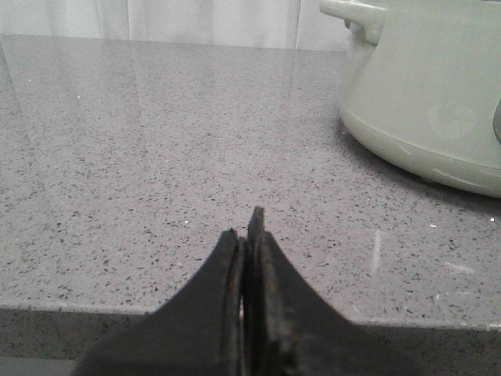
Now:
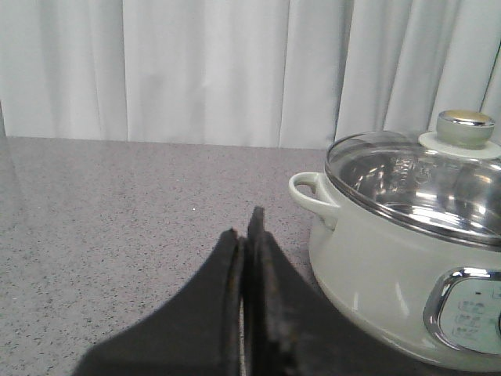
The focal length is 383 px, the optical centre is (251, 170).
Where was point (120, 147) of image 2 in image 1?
[121, 44]
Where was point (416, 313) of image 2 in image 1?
[483, 121]
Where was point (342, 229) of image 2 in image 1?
[388, 40]
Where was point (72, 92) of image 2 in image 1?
out of view
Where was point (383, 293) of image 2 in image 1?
[439, 106]
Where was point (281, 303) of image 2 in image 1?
on the gripper
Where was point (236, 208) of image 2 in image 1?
[250, 88]
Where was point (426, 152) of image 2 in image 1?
out of view
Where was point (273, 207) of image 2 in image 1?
[292, 88]
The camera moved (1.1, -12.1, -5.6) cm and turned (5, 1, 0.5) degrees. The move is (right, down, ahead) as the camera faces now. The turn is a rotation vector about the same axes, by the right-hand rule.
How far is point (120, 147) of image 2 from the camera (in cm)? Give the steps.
Same point in image 1: (121, 44)
Lens distortion: small
Corrected for the turn = (121, 44) rotated by (-5, -1, -0.5) degrees = (116, 81)
Shift in y = 81 - 147 = -66 px
Pixels from centre = 81 - 170 = -89 px
Depth = (focal length · move down - pixels from centre · move ahead) / shift = (383 · (-12.1) - (-89) · (-5.6)) / (-66) = (-4634.3 - 498.4) / (-66) = -5132.7 / (-66) = 77.8 cm
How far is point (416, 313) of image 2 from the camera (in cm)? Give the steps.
Same point in image 1: (483, 121)
Lens distortion: small
Corrected for the turn = (483, 121) rotated by (-5, -1, -0.5) degrees = (472, 153)
Shift in y = 153 - 313 = -160 px
Pixels from centre = 153 - 170 = -17 px
Depth = (focal length · move down - pixels from centre · move ahead) / shift = (383 · (-12.1) - (-17) · (-5.6)) / (-160) = (-4634.3 - 95.2) / (-160) = -4729.5 / (-160) = 29.6 cm
